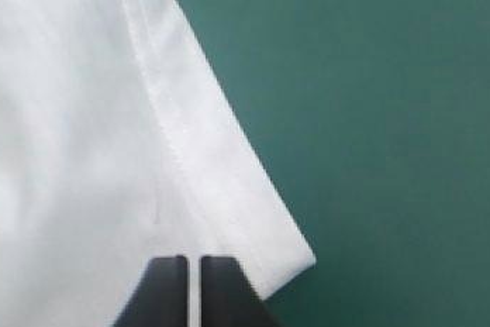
Give the depth of the stitched hem at pixel (x=183, y=143) relative to the camera. Give it in cm.

About 21.1 centimetres.

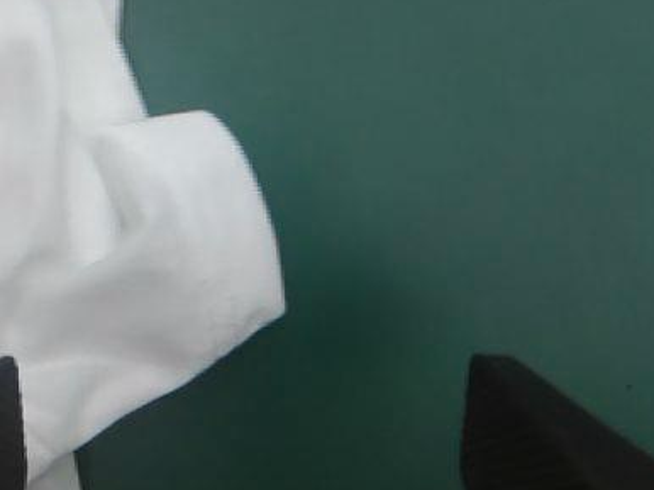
Give the depth of the sleeve at pixel (x=178, y=236) relative to the camera. Give it in cm.

About 18.3 centimetres.

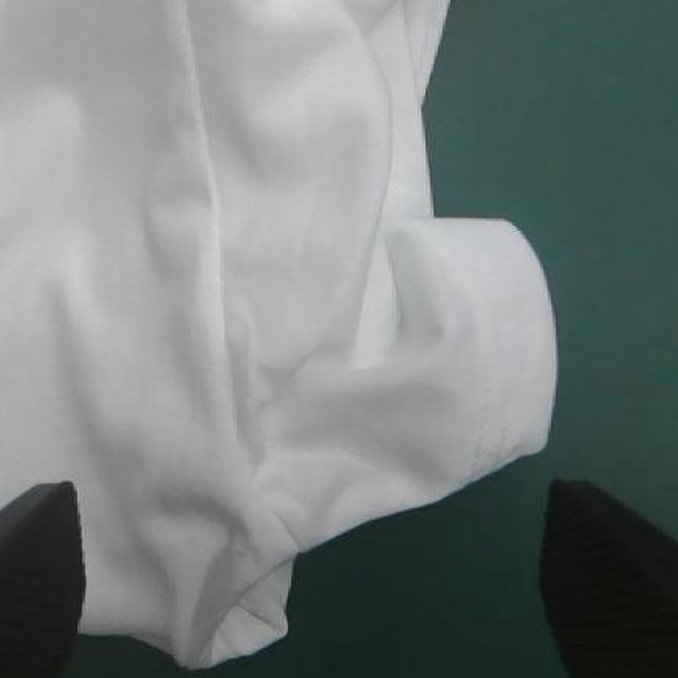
Give the depth of the sleeve at pixel (x=474, y=349) relative to the camera. Give it in cm.

About 15.4 centimetres.

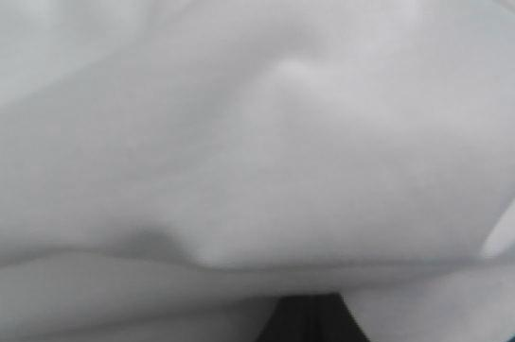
Give the depth of the T-shirt at pixel (x=285, y=152) relative to the camera. Give it in cm.

About 11.5 centimetres.

